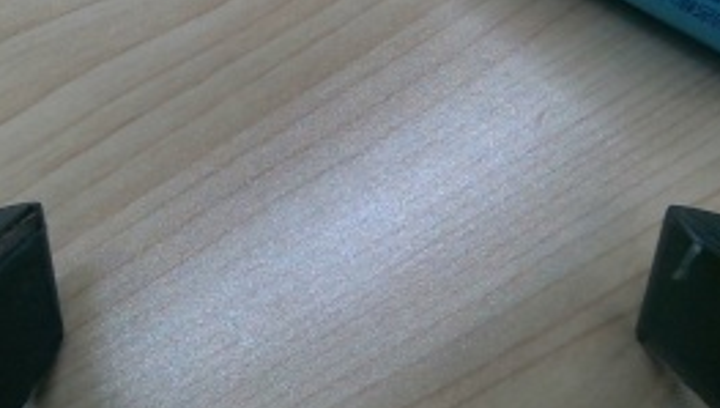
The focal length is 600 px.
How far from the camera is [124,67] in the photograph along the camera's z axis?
0.384ft

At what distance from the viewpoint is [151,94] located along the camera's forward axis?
0.115 meters

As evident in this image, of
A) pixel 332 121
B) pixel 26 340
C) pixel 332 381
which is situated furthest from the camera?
pixel 332 121

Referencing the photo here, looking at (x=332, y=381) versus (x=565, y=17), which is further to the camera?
(x=565, y=17)

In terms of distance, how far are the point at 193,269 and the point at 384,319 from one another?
34 mm

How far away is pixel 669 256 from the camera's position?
83 mm

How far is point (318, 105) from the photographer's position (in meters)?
0.117

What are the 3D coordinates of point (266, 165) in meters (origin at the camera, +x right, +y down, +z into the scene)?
(-0.018, -0.007, 0.111)

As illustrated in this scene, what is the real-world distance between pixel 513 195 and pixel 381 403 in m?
0.046

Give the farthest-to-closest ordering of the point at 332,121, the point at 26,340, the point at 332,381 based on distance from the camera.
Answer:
the point at 332,121 > the point at 332,381 > the point at 26,340

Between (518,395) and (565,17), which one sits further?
(565,17)

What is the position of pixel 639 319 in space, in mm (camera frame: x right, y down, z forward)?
(47, 19, 103)

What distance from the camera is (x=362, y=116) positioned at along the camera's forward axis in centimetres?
11.7

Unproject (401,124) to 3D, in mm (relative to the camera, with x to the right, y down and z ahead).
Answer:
(8, -15, 117)

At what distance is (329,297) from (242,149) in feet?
0.108

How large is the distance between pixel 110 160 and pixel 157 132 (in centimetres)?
1.0

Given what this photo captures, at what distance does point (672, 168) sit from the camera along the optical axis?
11.9 centimetres

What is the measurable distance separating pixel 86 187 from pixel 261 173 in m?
0.032

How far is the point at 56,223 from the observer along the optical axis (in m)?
0.102

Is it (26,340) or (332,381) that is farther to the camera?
(332,381)

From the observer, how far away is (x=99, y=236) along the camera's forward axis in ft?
0.334

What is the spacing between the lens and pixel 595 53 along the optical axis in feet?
0.425
